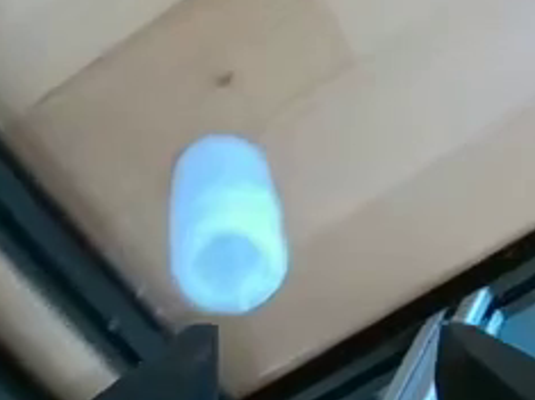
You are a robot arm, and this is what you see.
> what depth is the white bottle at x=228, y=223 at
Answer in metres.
0.20
